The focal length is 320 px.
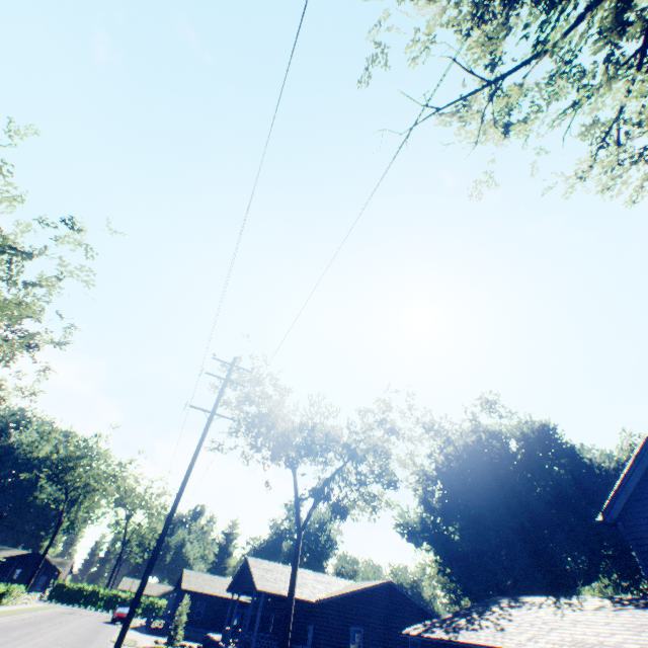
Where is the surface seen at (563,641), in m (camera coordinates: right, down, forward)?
(7.55, 10.00, 10.21)

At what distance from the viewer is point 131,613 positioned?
9.52 metres

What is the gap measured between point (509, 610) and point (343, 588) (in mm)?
16090

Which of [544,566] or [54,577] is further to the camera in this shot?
[54,577]

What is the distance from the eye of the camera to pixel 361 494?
2081cm

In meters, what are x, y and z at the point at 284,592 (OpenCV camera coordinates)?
(-2.84, 19.11, 23.03)

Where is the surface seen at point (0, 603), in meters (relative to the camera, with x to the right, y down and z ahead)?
(-35.35, 30.59, 35.41)

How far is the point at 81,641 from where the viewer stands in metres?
23.6

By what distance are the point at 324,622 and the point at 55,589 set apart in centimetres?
6705

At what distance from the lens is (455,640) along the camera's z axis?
40.8 ft

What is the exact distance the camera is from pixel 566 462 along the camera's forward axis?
35938 millimetres

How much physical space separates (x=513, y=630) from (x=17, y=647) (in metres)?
25.6

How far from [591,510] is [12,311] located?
5665 cm

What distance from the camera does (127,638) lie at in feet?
94.5

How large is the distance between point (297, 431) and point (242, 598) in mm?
34638

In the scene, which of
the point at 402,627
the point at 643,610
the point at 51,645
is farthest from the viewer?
the point at 402,627

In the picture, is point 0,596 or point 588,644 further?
point 0,596

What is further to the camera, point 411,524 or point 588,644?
point 411,524

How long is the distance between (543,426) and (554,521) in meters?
9.96

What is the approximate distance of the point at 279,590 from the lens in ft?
76.0

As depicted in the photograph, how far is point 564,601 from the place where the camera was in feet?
46.9

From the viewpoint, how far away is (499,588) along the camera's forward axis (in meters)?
33.5

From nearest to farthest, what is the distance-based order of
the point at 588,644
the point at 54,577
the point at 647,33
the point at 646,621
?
the point at 647,33 < the point at 588,644 < the point at 646,621 < the point at 54,577
